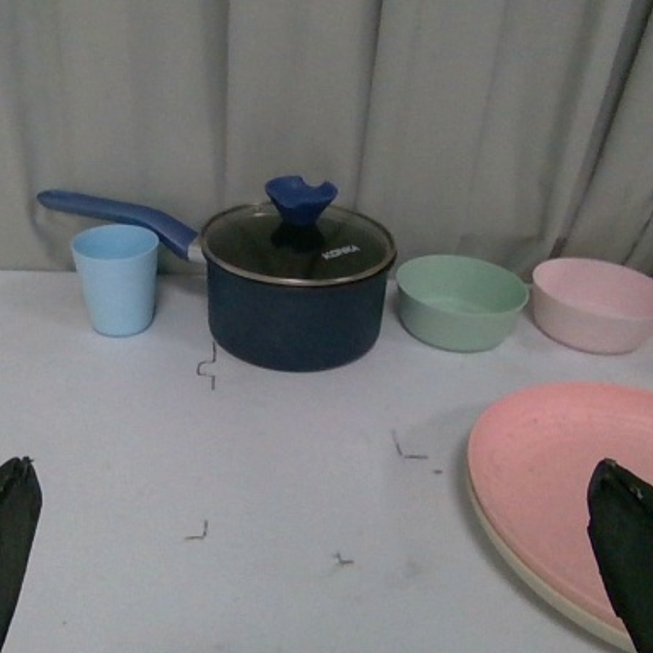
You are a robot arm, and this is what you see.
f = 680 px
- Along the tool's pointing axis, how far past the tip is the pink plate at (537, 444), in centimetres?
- Around 29.0 centimetres
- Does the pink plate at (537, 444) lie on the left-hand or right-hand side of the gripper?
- Right
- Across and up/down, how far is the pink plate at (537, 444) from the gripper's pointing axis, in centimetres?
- 20.2 centimetres right, 24.2 centimetres down
